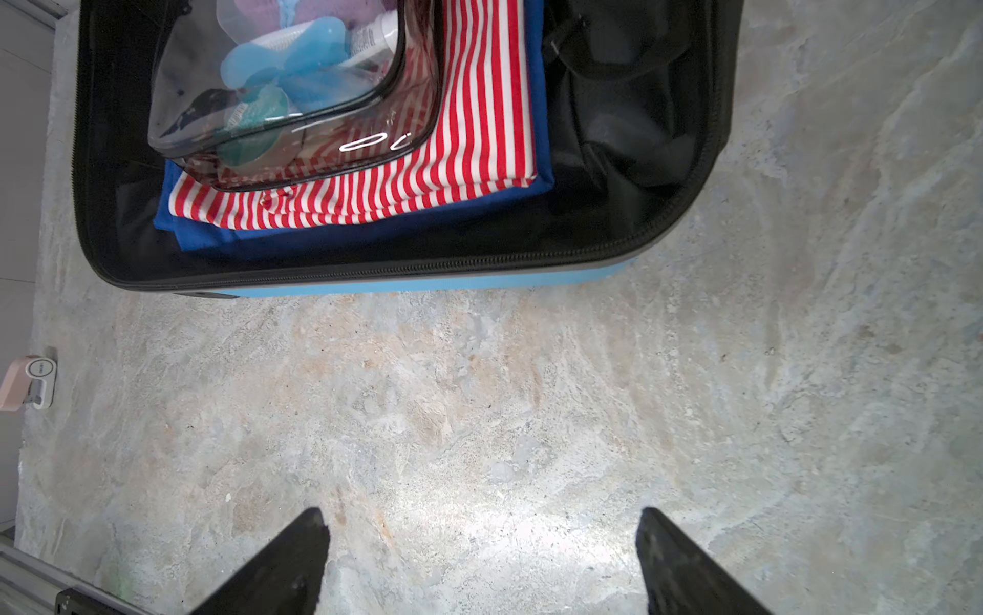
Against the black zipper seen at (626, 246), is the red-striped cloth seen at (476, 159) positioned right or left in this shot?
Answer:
left
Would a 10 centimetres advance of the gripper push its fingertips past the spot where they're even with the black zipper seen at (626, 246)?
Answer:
yep
